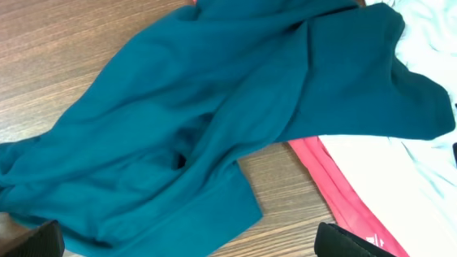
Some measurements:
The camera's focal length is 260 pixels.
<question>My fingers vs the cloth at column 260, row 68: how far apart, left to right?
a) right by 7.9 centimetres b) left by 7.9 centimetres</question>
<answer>a</answer>
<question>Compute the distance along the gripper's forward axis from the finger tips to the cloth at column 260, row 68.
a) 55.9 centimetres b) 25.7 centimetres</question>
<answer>b</answer>
